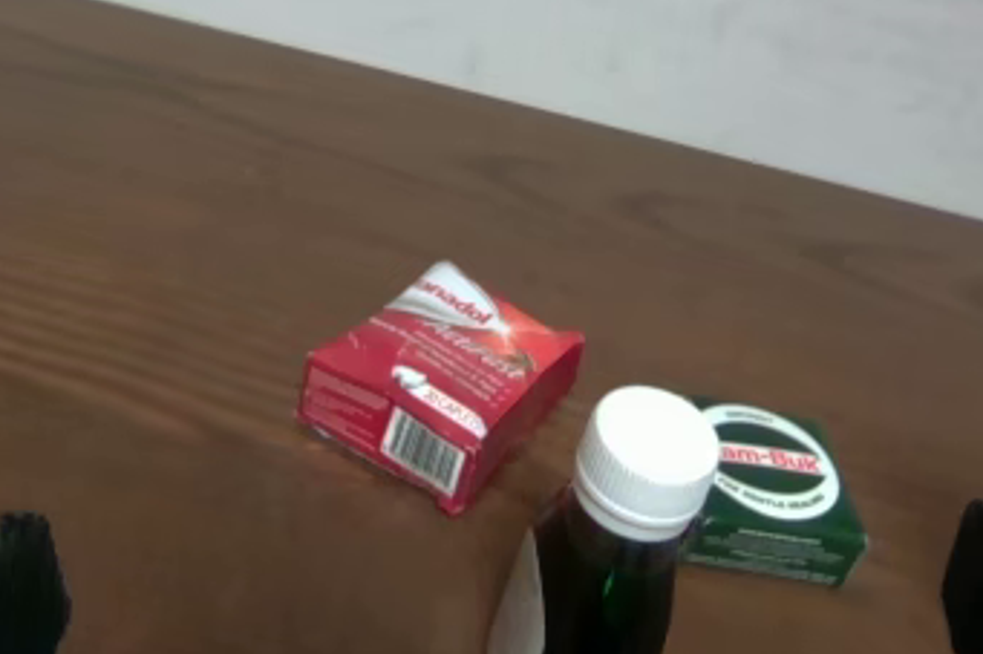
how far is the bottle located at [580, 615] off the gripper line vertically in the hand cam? 10.5 cm down.
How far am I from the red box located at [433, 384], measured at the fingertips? 22.4 cm.
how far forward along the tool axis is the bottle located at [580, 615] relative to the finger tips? 8.4 cm.
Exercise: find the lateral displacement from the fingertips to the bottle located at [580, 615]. 2.3 cm right.
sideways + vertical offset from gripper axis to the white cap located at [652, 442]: 3.7 cm right; 6.0 cm down.
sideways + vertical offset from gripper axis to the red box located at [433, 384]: 1.7 cm left; 11.7 cm down.
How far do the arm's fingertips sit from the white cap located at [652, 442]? 11.6 cm.
